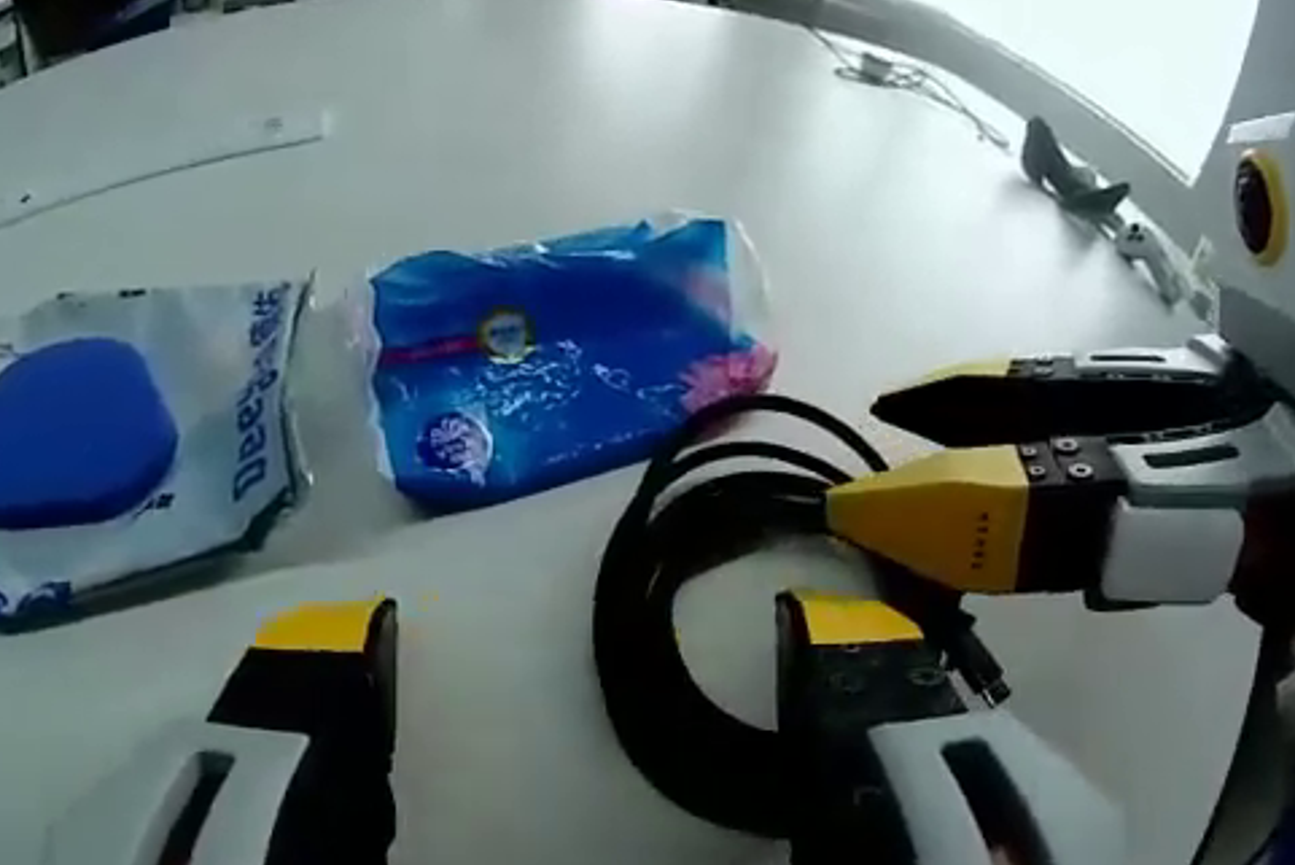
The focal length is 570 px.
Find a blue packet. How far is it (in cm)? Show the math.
Pixel: (569, 357)
Edge pixels: (547, 241), (588, 475)
Size in the image = sqrt((588 - 547)**2 + (475 - 241)**2) = 238 px
True size ~ 7.8 cm
Distance from the camera = focal length * true size / size in the image = 570 * 7.8 / 238 = 18.7 cm
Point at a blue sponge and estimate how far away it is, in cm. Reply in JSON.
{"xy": [87, 437], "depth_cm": 13.3}
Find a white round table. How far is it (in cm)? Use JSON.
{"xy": [542, 101], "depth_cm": 38.5}
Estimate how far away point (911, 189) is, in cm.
38.7
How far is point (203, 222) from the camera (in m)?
0.24
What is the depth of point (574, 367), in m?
0.18
